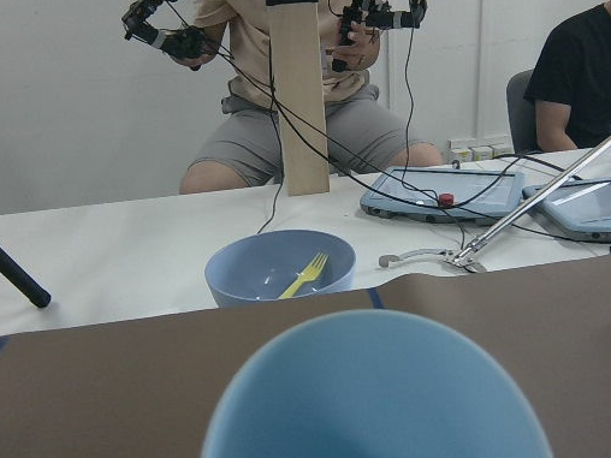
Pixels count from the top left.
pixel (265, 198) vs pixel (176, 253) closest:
Pixel (176, 253).
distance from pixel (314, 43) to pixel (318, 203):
0.31 metres.
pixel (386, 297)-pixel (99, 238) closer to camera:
Pixel (386, 297).
